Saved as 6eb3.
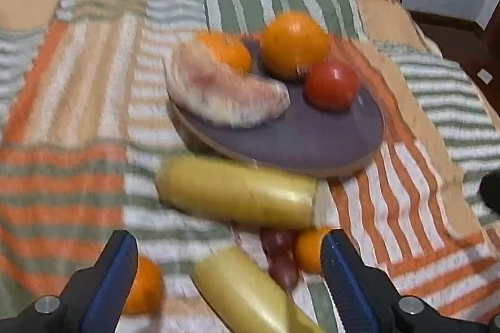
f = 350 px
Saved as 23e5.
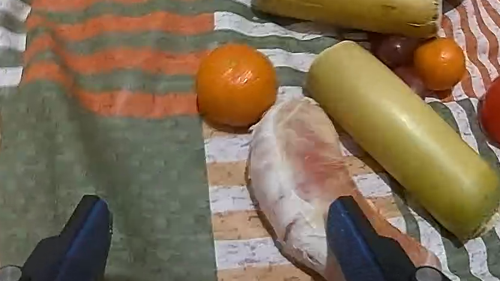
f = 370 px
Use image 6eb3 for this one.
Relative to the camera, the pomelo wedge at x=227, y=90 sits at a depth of 10.4 inches.
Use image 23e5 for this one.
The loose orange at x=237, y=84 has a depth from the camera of 6.1 inches.
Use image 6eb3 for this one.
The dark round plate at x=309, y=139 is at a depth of 11.2 inches.
